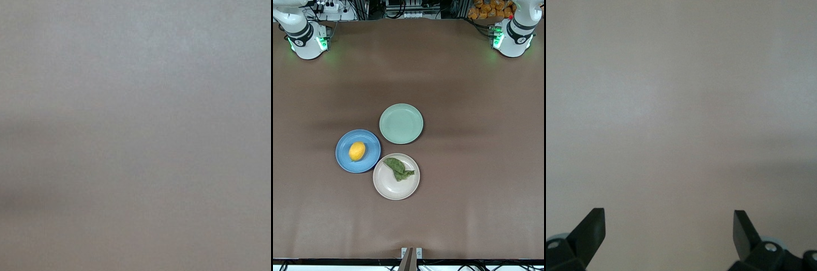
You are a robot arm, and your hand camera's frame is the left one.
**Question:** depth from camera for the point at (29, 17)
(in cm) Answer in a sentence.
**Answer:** I'd say 55.5 cm.

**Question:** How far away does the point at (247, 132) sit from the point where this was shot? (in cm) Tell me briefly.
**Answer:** Approximately 60.9 cm.

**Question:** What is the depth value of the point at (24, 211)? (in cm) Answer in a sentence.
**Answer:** It's roughly 59.2 cm from the lens.

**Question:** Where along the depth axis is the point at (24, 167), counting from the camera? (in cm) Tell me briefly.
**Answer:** Maybe 58.3 cm.

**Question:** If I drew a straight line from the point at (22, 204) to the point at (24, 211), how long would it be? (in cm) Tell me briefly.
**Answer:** About 1.0 cm.

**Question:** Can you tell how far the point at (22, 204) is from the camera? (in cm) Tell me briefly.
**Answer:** 59.1 cm from the camera.

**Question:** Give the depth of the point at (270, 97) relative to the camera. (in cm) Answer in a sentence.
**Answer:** The camera is 60.4 cm from the point at (270, 97).

